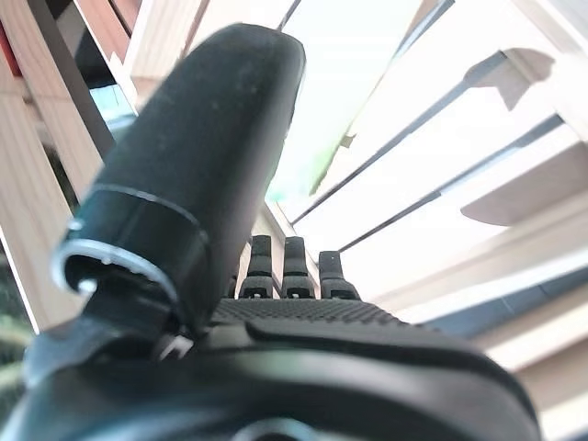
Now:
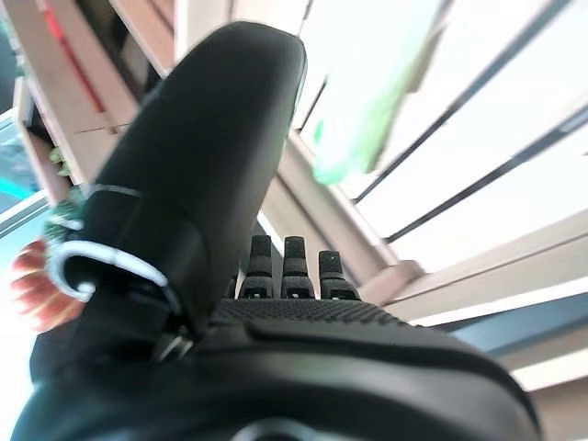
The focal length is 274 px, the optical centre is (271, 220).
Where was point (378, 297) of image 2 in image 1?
hidden
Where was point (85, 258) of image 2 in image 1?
on the gripper
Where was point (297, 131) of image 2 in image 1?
hidden
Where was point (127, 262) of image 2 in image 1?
on the gripper
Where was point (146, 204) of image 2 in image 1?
on the gripper
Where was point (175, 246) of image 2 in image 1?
on the gripper
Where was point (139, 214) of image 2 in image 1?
on the gripper
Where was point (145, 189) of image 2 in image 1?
on the gripper
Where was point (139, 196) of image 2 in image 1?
on the gripper
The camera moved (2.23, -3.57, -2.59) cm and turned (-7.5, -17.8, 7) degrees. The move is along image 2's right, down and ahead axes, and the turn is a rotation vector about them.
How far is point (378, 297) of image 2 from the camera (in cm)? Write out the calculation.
Same point in image 1: hidden, so can't triangulate
Depth by eye ≈ 35.2 cm
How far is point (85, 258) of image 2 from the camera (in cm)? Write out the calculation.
Same point in image 1: it moves with the camera, so can't triangulate
Depth by eye ≈ 5.3 cm
